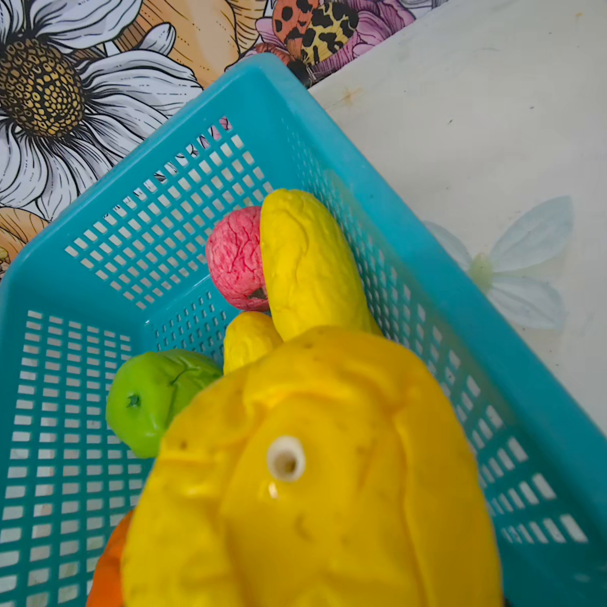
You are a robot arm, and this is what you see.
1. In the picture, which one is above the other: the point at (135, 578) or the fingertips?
the fingertips
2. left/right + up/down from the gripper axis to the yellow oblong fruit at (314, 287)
3 mm to the left, 28 mm up
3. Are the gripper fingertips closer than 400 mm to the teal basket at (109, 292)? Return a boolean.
true
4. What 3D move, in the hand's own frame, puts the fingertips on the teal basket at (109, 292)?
190 mm to the left, 29 mm down, 219 mm forward
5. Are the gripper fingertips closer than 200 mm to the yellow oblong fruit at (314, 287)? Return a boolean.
true
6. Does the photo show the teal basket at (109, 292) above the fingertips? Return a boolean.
true
